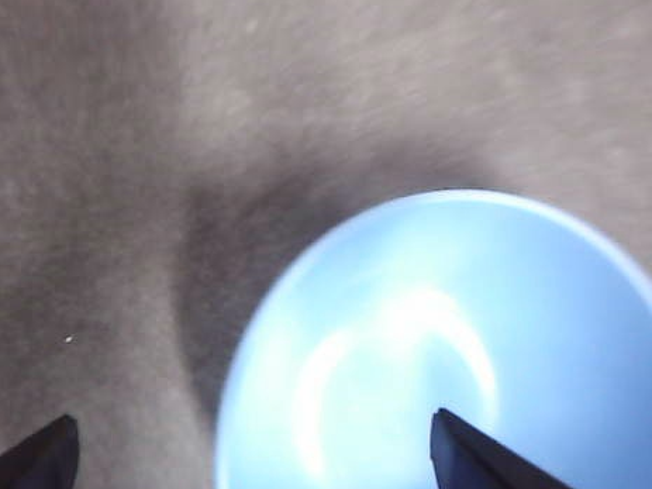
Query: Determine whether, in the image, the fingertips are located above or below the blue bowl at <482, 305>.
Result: Below
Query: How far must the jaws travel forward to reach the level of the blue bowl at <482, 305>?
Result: About 82 mm
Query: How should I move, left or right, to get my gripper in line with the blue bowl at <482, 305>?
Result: Right
